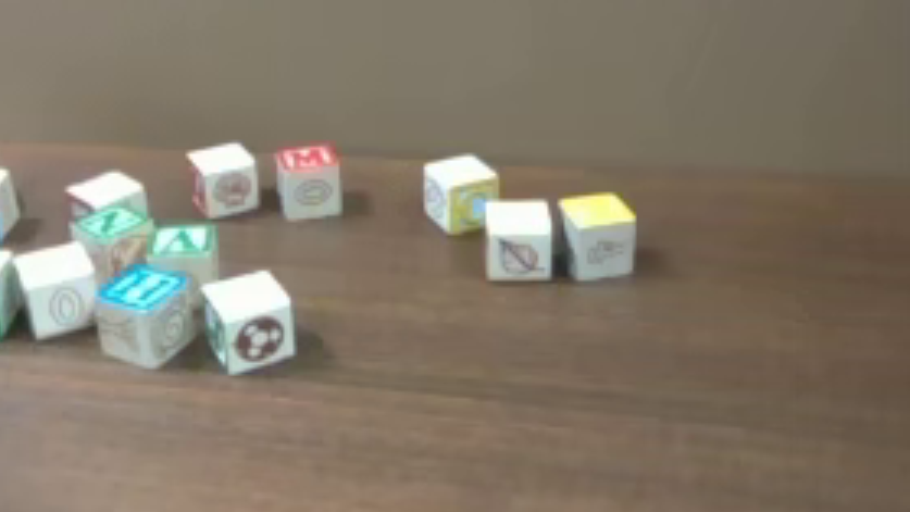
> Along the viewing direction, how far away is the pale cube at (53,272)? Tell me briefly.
Close to 18.4 inches.
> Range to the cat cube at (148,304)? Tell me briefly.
Estimated at 17.4 inches.
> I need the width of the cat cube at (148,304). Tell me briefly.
The cat cube at (148,304): about 1.6 inches.
